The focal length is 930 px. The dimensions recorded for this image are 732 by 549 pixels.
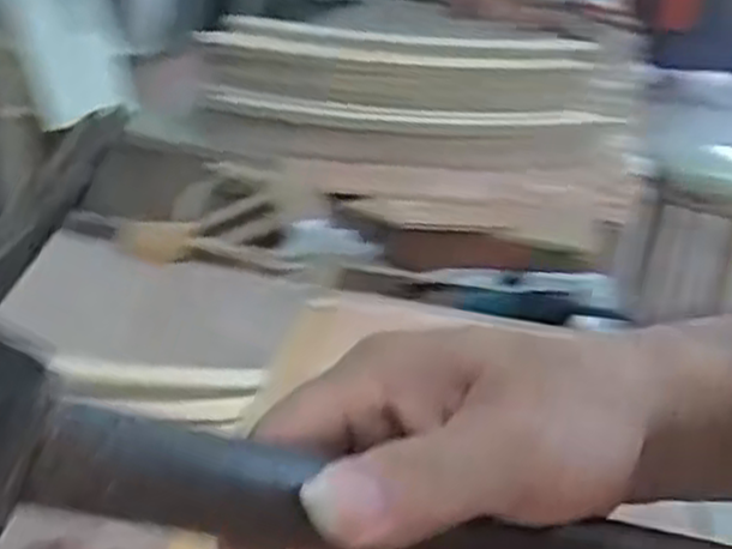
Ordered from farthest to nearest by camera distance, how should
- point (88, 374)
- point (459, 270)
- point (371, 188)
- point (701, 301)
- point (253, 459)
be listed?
point (701, 301), point (371, 188), point (459, 270), point (88, 374), point (253, 459)

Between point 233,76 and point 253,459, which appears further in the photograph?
point 233,76

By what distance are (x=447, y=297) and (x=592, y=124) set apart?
868 mm

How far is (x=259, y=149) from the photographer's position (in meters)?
1.868

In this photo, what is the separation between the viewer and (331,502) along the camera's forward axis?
8.75 inches

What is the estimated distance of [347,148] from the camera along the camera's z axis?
190.2 centimetres

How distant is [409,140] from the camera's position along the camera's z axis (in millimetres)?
1930

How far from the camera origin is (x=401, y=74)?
2.011 metres

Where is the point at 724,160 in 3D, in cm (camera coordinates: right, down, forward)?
(105.7, -33.9, 273.1)

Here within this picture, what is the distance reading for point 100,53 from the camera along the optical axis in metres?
1.503

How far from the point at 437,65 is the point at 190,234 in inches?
31.60

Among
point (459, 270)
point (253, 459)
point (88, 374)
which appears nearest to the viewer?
point (253, 459)

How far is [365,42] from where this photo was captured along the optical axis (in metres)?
2.041

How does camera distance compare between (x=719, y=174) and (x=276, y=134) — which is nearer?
(x=276, y=134)

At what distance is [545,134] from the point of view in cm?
201.6

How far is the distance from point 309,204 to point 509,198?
0.401m

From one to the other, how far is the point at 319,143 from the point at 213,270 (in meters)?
0.593

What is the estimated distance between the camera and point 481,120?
1.979 metres

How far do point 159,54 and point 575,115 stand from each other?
919 mm

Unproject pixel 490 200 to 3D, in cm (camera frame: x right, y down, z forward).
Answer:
(24.3, -14.5, 181.6)

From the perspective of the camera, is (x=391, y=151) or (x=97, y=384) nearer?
(x=97, y=384)

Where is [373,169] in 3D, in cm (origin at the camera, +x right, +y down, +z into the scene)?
(1.6, -21.2, 186.6)

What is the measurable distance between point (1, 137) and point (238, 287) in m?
0.472
